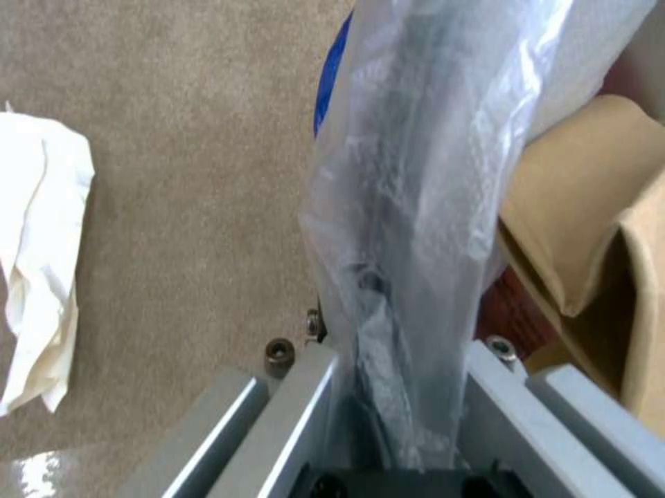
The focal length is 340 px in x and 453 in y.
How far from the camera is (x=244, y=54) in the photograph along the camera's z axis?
44.6 centimetres

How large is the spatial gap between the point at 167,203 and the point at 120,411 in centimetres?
17.5

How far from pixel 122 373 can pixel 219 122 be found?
241mm

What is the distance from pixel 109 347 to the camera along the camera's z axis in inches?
13.82

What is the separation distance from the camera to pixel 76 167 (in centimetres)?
35.0

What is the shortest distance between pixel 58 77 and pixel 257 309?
0.986 ft

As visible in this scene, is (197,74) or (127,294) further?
(197,74)

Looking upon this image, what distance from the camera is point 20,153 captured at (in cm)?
33.2

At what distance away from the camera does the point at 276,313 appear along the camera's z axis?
39.6cm

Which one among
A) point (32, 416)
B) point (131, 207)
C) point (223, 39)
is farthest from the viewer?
point (223, 39)

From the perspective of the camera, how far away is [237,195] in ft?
1.360

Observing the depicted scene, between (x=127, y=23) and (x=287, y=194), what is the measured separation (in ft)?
0.818

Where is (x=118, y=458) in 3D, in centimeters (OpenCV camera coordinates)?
(-21.0, 15.6, 33.1)

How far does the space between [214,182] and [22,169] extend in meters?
0.180

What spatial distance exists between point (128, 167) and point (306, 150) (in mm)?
212

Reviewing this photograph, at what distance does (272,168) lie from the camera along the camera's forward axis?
16.81 inches

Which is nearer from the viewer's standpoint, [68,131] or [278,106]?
[68,131]

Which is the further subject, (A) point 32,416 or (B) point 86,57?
(B) point 86,57

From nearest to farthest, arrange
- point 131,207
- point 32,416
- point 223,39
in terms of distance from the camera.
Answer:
point 32,416, point 131,207, point 223,39

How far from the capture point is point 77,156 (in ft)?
1.164

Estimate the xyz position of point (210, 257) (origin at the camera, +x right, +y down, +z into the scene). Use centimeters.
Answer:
(-14.2, 0.8, 39.7)

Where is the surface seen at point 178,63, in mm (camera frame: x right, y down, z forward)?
(-191, -173, 420)

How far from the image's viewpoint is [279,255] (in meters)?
0.409
